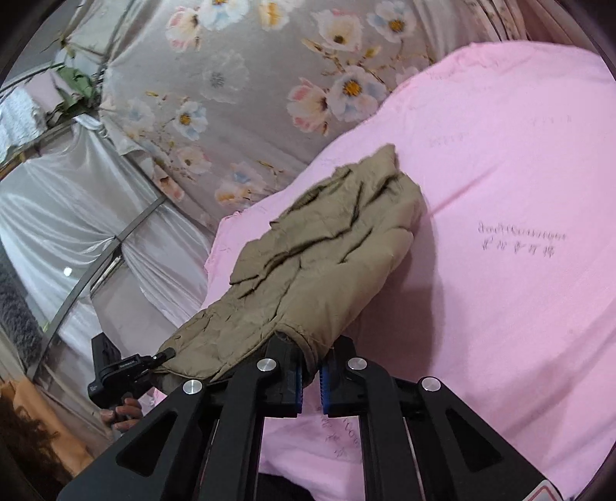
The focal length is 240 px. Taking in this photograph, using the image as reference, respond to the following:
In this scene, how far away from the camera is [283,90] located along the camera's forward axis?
2.220ft

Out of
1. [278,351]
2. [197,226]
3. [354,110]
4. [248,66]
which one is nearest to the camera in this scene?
[278,351]

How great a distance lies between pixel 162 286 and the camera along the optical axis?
798mm

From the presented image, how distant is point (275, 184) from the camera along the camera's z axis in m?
1.001

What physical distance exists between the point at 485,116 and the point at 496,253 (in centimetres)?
31.7

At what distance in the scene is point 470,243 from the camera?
0.659ft

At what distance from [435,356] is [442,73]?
82.8cm

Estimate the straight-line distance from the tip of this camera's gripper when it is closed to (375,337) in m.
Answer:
0.123

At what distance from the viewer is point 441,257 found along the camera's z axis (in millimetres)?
222

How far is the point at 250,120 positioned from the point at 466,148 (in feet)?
2.479

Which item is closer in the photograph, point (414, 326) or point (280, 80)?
point (414, 326)

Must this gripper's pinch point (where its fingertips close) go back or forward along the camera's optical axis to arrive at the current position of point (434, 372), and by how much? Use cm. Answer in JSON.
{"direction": "forward", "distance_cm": 2.7}

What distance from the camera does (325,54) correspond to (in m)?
0.567

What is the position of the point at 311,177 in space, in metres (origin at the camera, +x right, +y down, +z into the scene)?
(0.005, -0.284, 0.795)

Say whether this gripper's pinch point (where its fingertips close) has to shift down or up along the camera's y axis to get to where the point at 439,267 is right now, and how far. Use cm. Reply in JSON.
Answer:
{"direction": "up", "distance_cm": 2.8}

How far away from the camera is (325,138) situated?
0.833m

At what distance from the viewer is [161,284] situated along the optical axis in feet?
2.616

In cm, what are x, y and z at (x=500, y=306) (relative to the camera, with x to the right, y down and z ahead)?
(15.3, 3.8, 14.3)

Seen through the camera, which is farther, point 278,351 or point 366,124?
point 366,124

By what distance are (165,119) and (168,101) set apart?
8.2cm

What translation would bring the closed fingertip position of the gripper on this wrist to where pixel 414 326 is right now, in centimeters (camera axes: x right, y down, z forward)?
(9.6, 2.6, 7.0)

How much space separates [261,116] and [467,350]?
902mm

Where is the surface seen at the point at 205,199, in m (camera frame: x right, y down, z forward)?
(-0.516, -0.293, 1.067)

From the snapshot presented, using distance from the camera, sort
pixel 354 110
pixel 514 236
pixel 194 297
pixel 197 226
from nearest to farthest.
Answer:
pixel 514 236
pixel 354 110
pixel 194 297
pixel 197 226

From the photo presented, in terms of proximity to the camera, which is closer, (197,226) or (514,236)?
(514,236)

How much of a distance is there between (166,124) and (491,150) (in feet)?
3.549

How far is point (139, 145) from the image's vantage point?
31.58 inches
